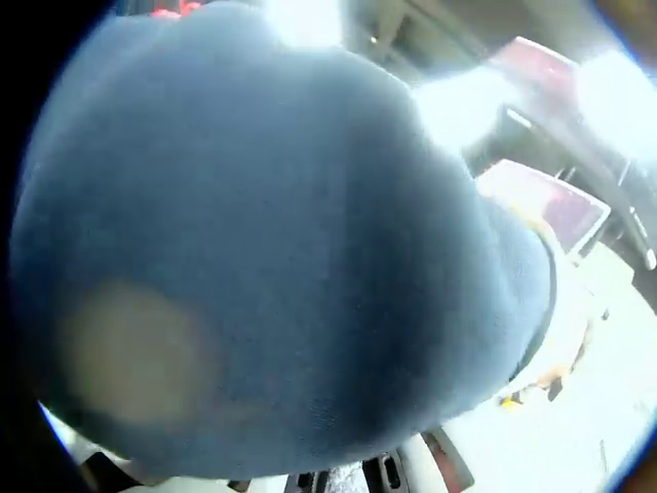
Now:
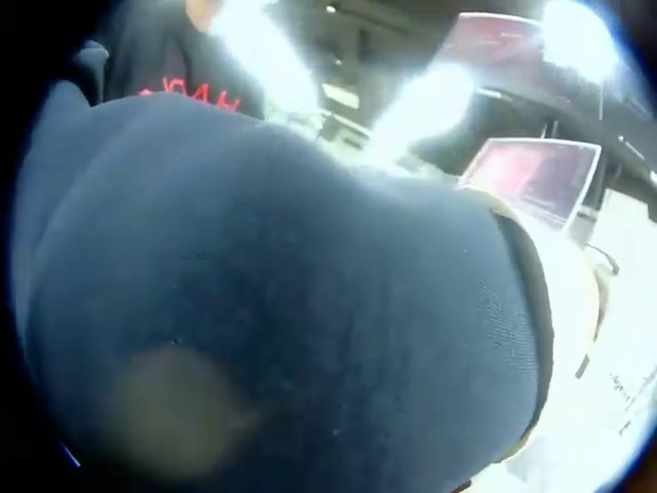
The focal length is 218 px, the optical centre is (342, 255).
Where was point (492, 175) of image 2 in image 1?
[502, 198]
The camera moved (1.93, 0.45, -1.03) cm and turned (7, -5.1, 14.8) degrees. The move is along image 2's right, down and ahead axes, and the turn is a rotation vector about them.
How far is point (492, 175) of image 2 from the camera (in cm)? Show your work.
Same point in image 1: (502, 198)
Lens distortion: too large to triangulate
Depth by eye: about 36.0 cm
